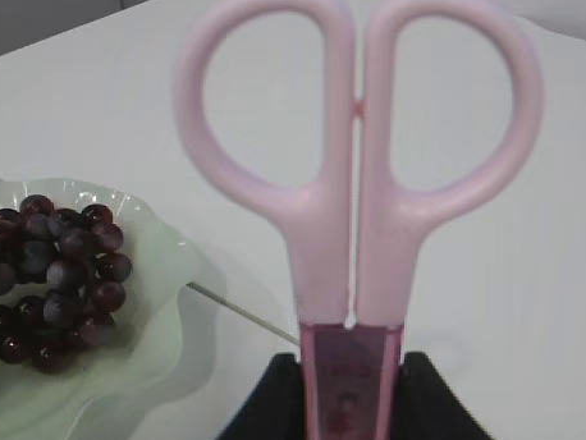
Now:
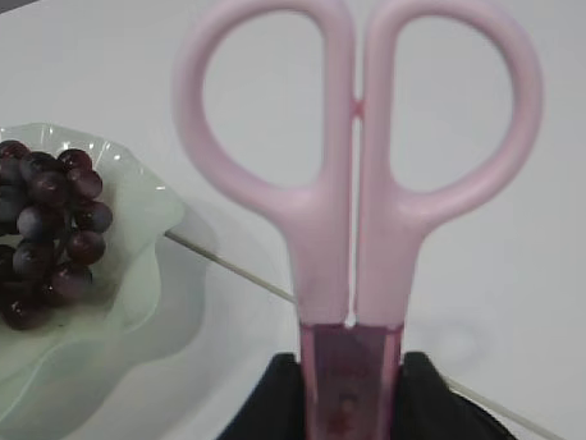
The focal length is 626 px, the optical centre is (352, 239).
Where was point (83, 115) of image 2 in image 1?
[94, 159]
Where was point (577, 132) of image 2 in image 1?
[557, 178]
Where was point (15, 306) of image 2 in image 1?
[44, 351]
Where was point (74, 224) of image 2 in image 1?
[98, 275]
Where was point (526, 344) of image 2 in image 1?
[512, 385]
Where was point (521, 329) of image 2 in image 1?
[507, 371]
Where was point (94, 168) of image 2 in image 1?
[114, 221]
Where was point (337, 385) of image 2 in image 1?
moved
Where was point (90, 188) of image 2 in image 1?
[112, 241]
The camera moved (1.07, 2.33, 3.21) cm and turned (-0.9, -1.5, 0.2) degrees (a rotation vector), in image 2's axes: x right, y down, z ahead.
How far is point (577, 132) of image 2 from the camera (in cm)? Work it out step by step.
In image 1: (557, 178)
Lens distortion: small
With the camera's turn undone = (557, 178) rotated by (0.9, 1.5, -0.2) degrees = (575, 167)
Parallax in y = 167 - 132 = 35 px
Pixels from centre = 167 - 239 = -72 px
Depth = (focal length * move down - pixels from centre * move ahead) / parallax = (626 * 2.33 - (-72) * 3.21) / 35 = (1458.58 - (-231.12)) / 35 = 1689.7 / 35 = 48.3 cm
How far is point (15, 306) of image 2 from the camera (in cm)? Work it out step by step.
In image 1: (44, 351)
Lens distortion: small
With the camera's turn undone = (44, 351) rotated by (0.9, 1.5, -0.2) degrees = (65, 341)
Parallax in x = 65 - 15 = 50 px
Pixels from centre = 65 - 352 = -287 px
Depth = (focal length * move right - pixels from centre * move ahead) / parallax = (626 * 1.07 - (-287) * 3.21) / 50 = (669.82 - (-921.27)) / 50 = 1591.09 / 50 = 31.8 cm
